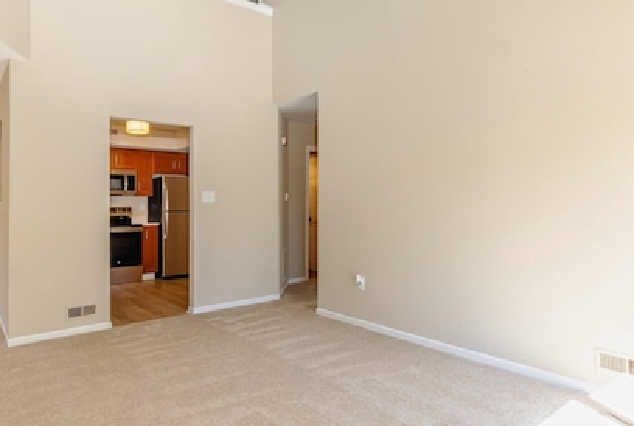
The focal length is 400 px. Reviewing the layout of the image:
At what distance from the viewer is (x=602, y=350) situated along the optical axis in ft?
8.55

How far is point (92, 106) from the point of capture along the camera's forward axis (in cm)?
371

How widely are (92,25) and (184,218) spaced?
3.57 meters

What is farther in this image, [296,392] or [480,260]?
[480,260]

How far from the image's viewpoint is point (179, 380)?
2728mm

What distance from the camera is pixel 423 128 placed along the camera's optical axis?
11.6 feet

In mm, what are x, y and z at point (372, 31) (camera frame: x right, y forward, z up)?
(515, 3898, 1728)

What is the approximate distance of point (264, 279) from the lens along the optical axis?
16.4 ft

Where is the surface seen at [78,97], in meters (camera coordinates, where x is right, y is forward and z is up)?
(-2.23, 3.63, 1.08)

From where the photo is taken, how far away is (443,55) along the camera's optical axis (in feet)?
11.1

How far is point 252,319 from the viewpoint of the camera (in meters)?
4.21

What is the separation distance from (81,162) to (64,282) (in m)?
1.12

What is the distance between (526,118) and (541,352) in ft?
5.33

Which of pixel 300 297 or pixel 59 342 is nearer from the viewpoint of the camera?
pixel 59 342

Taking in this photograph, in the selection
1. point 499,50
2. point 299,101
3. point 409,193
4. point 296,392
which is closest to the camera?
point 296,392

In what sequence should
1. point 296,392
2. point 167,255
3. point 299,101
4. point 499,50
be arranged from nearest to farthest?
1. point 296,392
2. point 499,50
3. point 299,101
4. point 167,255

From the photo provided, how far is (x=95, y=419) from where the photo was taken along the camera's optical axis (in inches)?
86.4

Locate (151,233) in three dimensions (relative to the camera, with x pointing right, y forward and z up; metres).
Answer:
(-2.82, 6.66, -0.36)

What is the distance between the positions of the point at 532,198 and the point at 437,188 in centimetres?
74

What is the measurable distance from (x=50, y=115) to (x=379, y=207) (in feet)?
10.2

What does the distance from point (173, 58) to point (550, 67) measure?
11.5 feet

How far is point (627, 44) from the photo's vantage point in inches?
99.3

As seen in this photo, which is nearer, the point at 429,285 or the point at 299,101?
the point at 429,285
